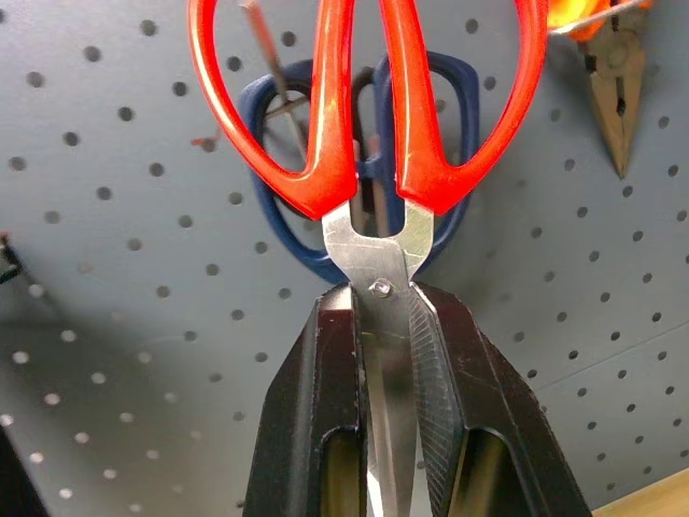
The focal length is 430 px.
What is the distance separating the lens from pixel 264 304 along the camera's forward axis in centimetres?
21.0

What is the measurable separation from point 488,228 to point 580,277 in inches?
2.51

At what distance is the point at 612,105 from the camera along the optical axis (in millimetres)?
182

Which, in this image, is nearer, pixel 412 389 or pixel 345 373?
pixel 345 373

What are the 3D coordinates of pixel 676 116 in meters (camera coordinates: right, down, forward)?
(0.165, -0.070, 0.204)

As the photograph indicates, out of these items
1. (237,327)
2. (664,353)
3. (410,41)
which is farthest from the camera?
(664,353)

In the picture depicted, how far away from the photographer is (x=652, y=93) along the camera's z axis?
0.652ft

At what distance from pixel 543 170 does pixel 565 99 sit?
3.3cm

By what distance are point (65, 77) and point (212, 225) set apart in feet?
0.28

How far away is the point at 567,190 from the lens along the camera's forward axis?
0.686 feet

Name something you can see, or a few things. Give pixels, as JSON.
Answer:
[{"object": "blue scissors", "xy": [451, 107]}]

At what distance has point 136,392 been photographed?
0.712ft

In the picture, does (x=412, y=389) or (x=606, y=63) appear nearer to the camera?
(x=412, y=389)

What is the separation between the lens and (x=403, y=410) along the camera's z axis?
0.315 feet

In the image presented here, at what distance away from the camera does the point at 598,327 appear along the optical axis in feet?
0.78

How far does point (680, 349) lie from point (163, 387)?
29.8 cm

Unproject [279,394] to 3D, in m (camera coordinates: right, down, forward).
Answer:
(-0.010, 0.022, 0.068)

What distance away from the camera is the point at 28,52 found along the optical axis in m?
0.17
